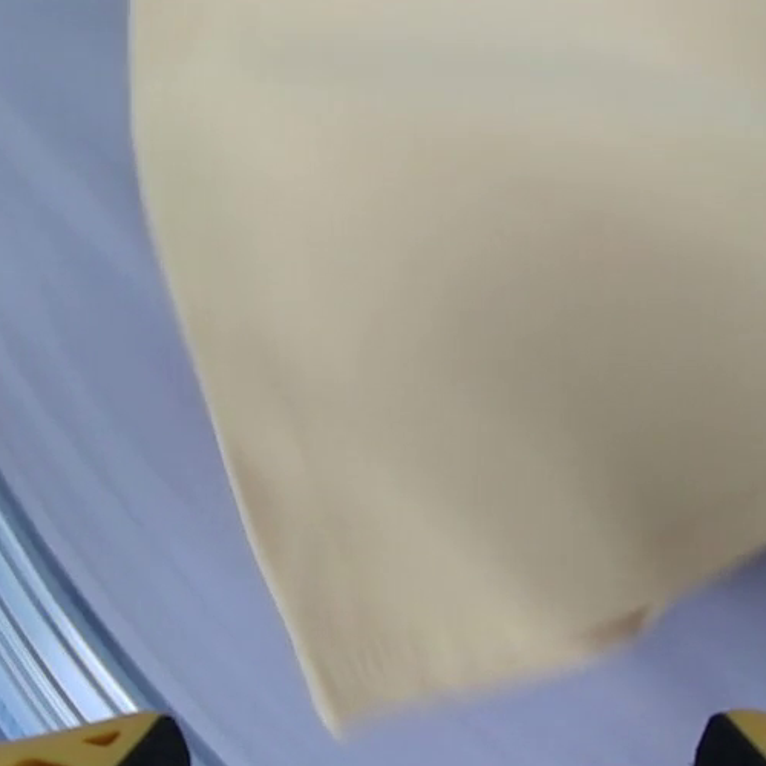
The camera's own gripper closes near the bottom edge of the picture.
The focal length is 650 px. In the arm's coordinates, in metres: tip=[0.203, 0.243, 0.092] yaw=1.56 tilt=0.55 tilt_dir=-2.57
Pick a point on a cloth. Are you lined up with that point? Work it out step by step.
Cloth: at (569, 274)
Spot straight below the gripper: (560, 613)
Gap right in the picture ≈ 0.003 m
Gap up in the picture ≈ 0.090 m
Picture right, in the arm's axes = (cos(yaw), sin(yaw)) = (cos(1.56), sin(1.56)) = (0.011, 1.000)
Picture up, in the arm's axes = (-sin(yaw), cos(yaw)) = (-1.000, 0.011)
Move = gap right · picture right + gap up · picture up = 0.003 · (0.011, 1.000) + 0.090 · (-1.000, 0.011) = (-0.090, 0.004) m
New position = tip + move = (0.203, 0.243) + (-0.090, 0.004) = (0.113, 0.247) m
Distance to move = √((-0.090)² + 0.004²) = 0.090 m
Lined up (within 0.02 m)? 0.090 ≥ 0.02, so no
